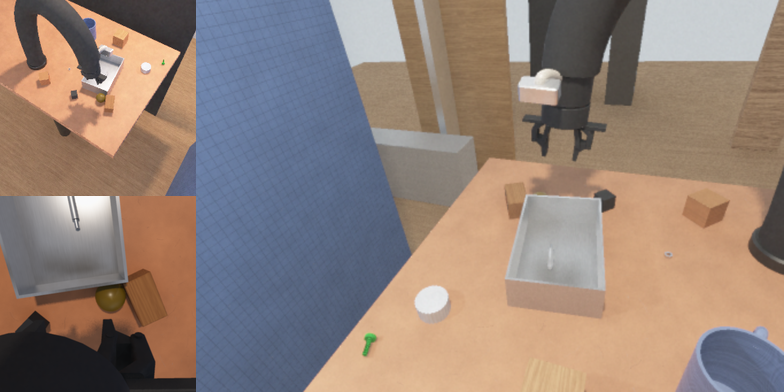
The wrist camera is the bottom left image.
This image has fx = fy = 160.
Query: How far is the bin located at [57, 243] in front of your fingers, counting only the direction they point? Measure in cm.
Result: about 11.4 cm
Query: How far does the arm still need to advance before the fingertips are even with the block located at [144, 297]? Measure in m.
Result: about 0.089 m
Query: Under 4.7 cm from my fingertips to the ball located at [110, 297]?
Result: no
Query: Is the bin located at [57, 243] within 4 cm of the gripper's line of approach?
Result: no
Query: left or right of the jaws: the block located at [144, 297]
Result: right
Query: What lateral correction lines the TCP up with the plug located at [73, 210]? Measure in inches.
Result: left: 0.7 in
